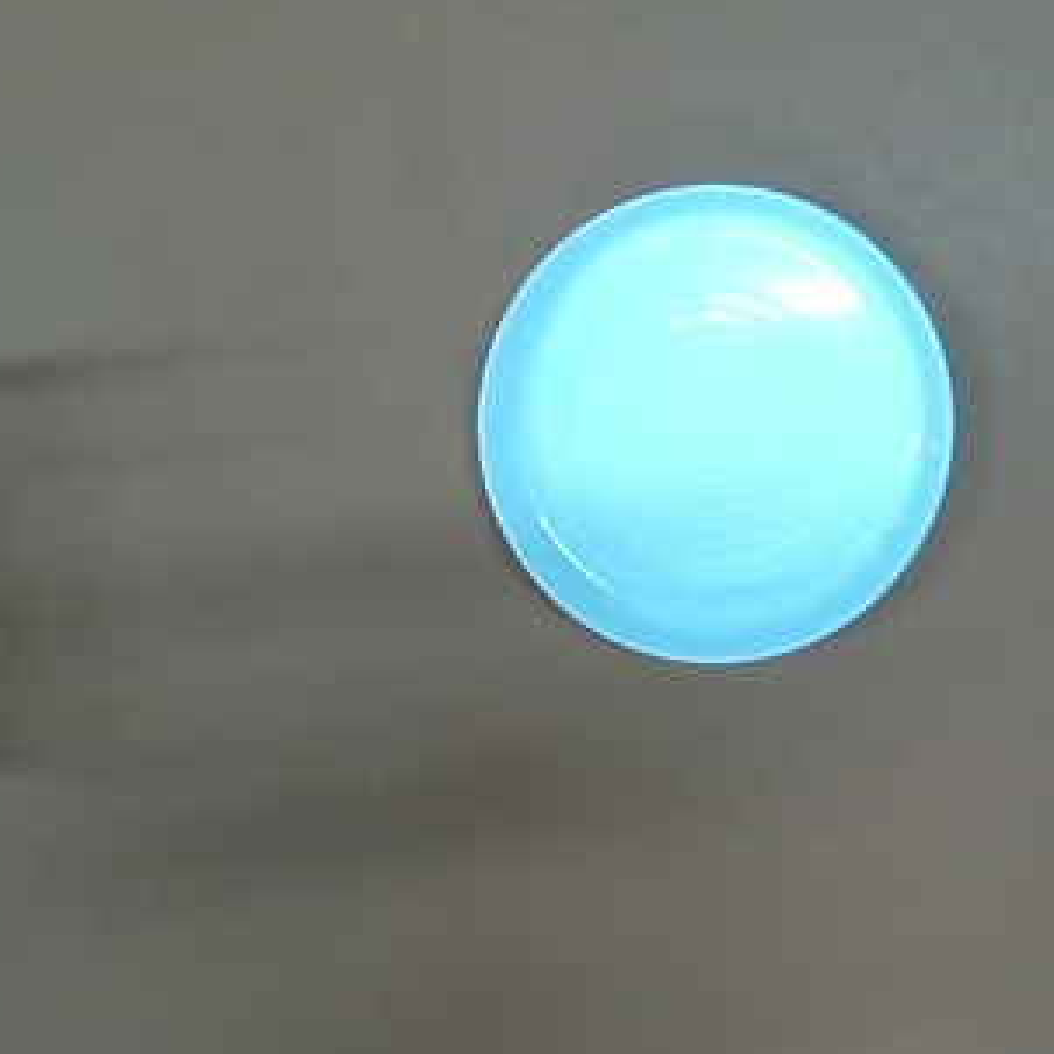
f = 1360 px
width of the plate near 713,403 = 185 mm
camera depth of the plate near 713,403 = 537 mm
